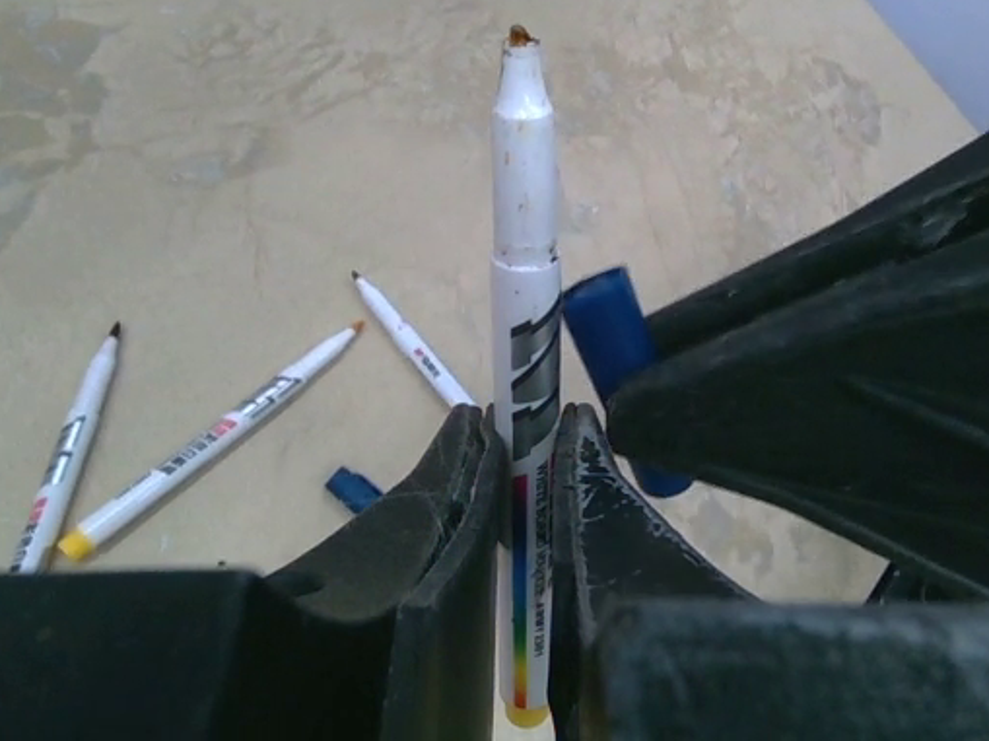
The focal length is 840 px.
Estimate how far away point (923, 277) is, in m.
0.11
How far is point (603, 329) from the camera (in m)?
0.13
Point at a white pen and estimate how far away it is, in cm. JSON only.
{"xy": [133, 502], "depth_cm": 29.0}
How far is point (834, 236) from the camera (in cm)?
12.7
